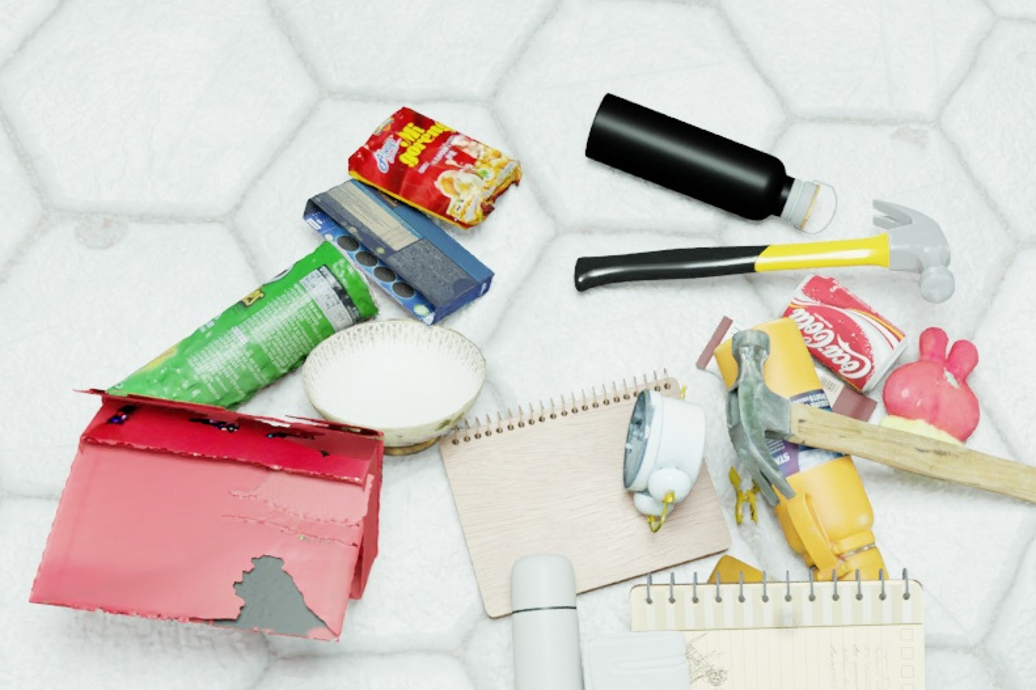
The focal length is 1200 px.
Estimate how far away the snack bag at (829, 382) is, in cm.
106.1
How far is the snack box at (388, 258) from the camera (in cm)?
103.1
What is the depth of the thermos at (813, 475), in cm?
99.7
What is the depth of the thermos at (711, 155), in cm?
109.0
